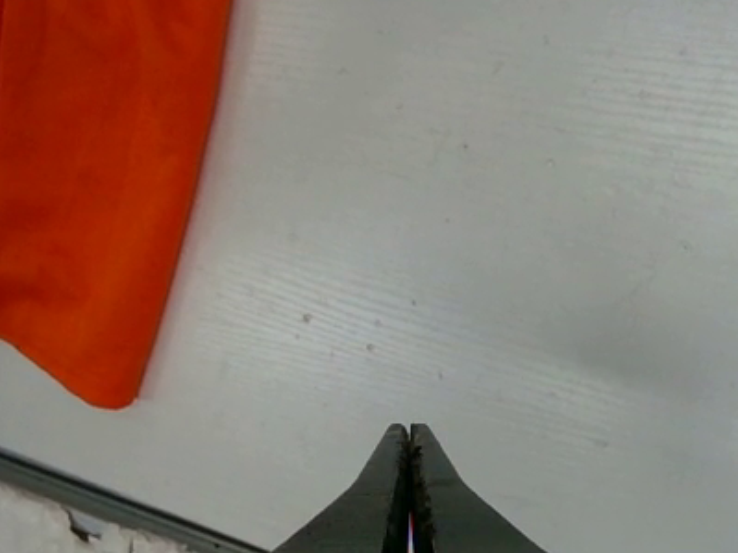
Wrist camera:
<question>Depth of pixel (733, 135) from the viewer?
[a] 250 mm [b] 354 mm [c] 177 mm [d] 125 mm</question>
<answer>a</answer>
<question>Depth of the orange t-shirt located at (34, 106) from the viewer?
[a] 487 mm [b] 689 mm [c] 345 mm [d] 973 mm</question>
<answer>c</answer>
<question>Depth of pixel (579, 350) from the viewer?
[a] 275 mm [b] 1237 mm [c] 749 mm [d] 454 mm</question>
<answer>a</answer>
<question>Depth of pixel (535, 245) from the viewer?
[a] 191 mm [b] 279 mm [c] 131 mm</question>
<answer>b</answer>
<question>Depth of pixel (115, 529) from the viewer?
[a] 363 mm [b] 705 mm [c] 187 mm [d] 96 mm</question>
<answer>a</answer>
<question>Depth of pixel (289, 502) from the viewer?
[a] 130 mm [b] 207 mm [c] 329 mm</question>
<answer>c</answer>
